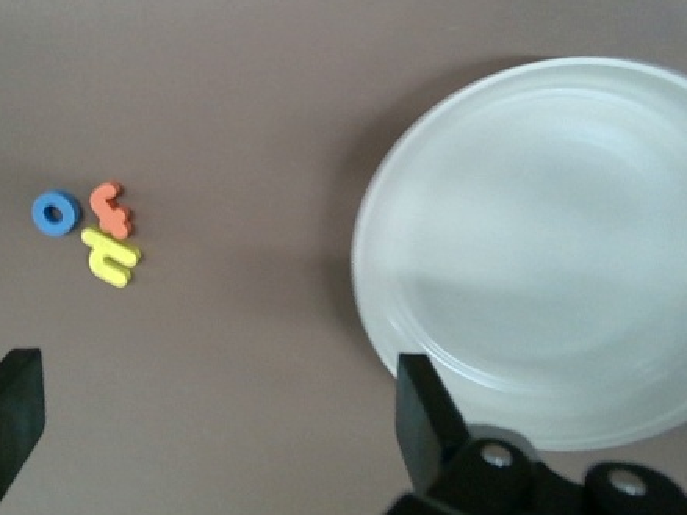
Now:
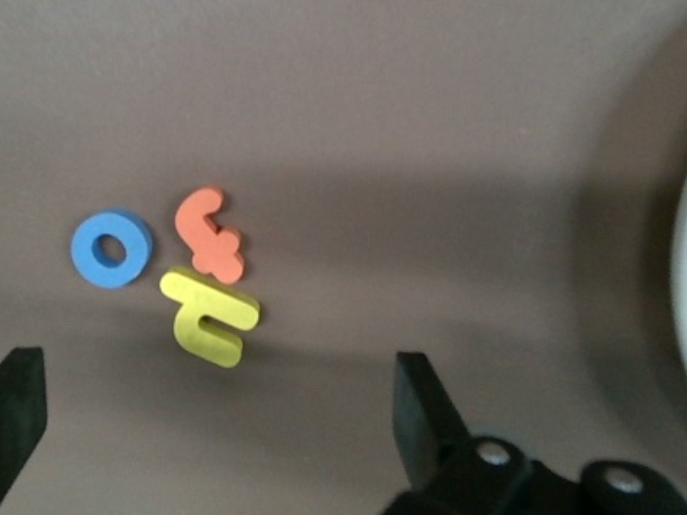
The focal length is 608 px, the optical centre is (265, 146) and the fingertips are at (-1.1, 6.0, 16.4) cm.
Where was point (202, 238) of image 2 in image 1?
[105, 212]
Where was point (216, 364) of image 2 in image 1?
[113, 285]
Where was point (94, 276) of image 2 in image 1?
[44, 228]
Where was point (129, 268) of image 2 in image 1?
[64, 225]
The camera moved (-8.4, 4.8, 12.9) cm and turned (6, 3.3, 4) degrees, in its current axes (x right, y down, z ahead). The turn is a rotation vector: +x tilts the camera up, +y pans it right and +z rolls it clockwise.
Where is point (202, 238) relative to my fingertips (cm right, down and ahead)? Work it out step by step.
In image 1: (105, 212)
Lens distortion: small
Corrected for the turn = (105, 212) rotated by (-6, -3.3, -4) degrees = (71, 292)
Parallax in x = 71 - 202 = -131 px
Pixels from centre = 71 - 265 = -194 px
Depth = (focal length × move right - pixels from centre × move ahead) / parallax = (608 × (-8.4) - (-194) × 12.9) / (-131) = (-5107.2 - (-2502.6)) / (-131) = -2604.6 / (-131) = 19.9 cm
Right of the camera = (x - centre x) × depth / focal length = (202 - 265) × 19.9 / 608 = -2.1 cm
Down from the camera = (y - centre y) × depth / focal length = (238 - 146) × 19.9 / 608 = 3.0 cm
Offset = (right, down, depth) - fingertips = (-2.1, 3.0, 19.9) - (-1.1, 6.0, 16.4) = (-1.0, -3.0, 3.5) cm
Between the fingers? no
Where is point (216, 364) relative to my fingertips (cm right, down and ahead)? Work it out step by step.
In image 1: (113, 285)
Lens distortion: small
Corrected for the turn = (113, 285) rotated by (-6, -3.3, -4) degrees = (83, 369)
Parallax in x = 83 - 216 = -133 px
Pixels from centre = 83 - 265 = -182 px
Depth = (focal length × move right - pixels from centre × move ahead) / parallax = (608 × (-8.4) - (-182) × 12.9) / (-133) = (-5107.2 - (-2347.8)) / (-133) = -2759.4 / (-133) = 20.7 cm
Right of the camera = (x - centre x) × depth / focal length = (216 - 265) × 20.7 / 608 = -1.7 cm
Down from the camera = (y - centre y) × depth / focal length = (364 - 146) × 20.7 / 608 = 7.4 cm
Offset = (right, down, depth) - fingertips = (-1.7, 7.4, 20.7) - (-1.1, 6.0, 16.4) = (-0.6, 1.4, 4.3) cm
Between the fingers? no
